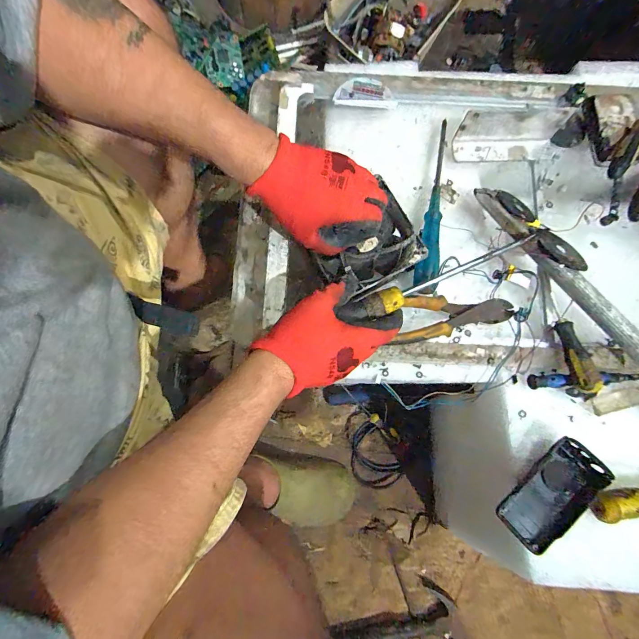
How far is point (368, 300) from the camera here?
14.15 inches

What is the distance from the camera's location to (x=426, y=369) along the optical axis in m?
0.41

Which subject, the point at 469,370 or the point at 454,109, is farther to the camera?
the point at 454,109

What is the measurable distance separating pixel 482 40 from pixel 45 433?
1.20 m

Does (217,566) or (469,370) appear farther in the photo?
(469,370)

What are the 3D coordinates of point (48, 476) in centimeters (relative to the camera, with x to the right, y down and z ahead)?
(-18.4, 10.7, 22.5)

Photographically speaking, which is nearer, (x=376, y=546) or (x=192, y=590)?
(x=192, y=590)

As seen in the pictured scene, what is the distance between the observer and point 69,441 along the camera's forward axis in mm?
241

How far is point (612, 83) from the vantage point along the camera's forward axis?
1.573 ft

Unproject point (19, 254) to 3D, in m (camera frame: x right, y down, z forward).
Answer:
(-0.213, -0.046, 0.236)

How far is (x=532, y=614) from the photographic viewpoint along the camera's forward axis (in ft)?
1.97

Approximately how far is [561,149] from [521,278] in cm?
19.5

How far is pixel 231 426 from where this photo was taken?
258 millimetres

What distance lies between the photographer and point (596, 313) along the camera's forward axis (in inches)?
15.01

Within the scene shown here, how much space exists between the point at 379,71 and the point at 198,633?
2.087 feet

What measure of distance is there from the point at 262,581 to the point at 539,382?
0.36m

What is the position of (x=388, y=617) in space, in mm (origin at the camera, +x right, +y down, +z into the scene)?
(119, 519, 578)

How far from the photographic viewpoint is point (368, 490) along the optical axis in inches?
25.01

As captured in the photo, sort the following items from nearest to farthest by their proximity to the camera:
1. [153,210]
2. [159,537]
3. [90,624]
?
[90,624], [159,537], [153,210]

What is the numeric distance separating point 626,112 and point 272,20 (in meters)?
0.80

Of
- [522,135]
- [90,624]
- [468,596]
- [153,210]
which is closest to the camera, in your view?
[90,624]

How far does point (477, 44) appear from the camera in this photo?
87.3 centimetres

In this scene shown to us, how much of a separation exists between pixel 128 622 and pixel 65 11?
0.40 metres
